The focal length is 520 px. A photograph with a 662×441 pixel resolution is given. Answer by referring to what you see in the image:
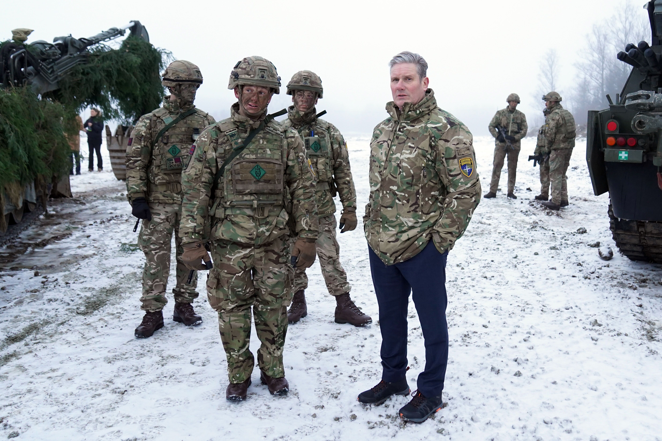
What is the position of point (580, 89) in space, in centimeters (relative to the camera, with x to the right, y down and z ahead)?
(2756, -1449, 5788)

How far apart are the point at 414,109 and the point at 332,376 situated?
1.98 m

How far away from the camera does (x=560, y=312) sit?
4.80 metres

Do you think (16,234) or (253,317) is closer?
(253,317)

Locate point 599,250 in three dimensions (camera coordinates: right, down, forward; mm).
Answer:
(3390, 385, 6625)

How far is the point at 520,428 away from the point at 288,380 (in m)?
1.56

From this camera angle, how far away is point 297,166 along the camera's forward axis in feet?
11.4

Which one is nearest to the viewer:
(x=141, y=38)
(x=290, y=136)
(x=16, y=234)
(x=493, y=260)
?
(x=290, y=136)

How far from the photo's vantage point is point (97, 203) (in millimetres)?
11719

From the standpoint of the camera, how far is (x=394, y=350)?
10.8 ft

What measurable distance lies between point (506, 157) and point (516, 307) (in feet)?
48.3

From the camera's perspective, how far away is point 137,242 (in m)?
7.13

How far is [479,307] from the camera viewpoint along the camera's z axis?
4.99 meters

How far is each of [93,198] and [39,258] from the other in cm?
546

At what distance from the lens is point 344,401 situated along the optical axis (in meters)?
3.40

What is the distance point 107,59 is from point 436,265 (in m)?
10.1

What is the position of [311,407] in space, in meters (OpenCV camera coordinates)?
(-0.12, 1.19, 3.35)

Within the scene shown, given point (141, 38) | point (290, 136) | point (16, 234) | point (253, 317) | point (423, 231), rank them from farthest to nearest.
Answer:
point (141, 38) → point (16, 234) → point (253, 317) → point (290, 136) → point (423, 231)

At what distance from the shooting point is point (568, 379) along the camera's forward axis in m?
3.55

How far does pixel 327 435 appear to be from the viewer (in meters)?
3.03

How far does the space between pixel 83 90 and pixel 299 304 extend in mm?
8034

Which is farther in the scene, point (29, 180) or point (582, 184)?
point (582, 184)

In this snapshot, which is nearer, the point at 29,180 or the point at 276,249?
the point at 276,249
